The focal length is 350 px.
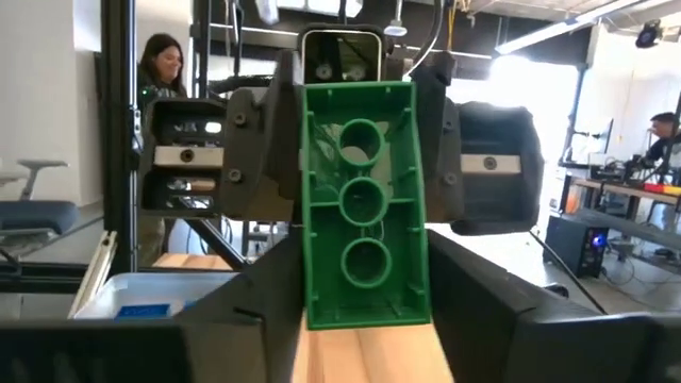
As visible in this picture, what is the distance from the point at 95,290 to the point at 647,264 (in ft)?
13.278

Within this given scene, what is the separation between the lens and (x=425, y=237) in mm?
93

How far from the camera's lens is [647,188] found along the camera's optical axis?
9.683ft

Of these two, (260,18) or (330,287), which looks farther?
(260,18)

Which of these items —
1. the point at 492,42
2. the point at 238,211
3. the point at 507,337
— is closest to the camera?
the point at 507,337

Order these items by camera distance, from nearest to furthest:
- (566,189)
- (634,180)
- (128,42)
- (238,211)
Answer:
(238,211) → (128,42) → (634,180) → (566,189)

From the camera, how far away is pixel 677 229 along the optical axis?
111.78 inches

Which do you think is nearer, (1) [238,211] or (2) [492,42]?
(1) [238,211]

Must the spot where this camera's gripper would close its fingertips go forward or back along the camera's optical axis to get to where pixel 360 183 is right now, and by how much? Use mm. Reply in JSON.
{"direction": "back", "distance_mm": 18}

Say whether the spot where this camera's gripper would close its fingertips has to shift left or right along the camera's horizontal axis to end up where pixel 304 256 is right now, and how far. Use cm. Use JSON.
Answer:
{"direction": "left", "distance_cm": 1.9}

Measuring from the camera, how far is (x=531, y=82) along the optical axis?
4.463m

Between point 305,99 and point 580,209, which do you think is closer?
point 305,99

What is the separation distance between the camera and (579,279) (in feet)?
10.071

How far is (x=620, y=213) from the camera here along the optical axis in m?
3.304

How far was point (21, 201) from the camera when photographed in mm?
1982

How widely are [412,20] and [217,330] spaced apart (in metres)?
4.651

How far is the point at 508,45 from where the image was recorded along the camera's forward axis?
4.453m

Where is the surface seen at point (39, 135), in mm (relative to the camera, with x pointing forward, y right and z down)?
(2901, -2533, -454)

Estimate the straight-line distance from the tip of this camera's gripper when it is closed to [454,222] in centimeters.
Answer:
6.6

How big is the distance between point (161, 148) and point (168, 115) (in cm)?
1.9

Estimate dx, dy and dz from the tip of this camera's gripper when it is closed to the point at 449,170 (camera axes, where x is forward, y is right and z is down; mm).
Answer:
(40, 37, -27)

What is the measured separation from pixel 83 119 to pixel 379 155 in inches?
151.94

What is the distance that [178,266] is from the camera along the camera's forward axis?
65.7 cm

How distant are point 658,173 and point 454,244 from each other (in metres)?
4.210

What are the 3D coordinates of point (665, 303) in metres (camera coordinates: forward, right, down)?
(2.616, 2.498, 0.875)

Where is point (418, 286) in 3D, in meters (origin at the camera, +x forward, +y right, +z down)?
(0.092, 0.021, 0.026)

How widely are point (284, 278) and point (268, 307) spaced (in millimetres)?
11
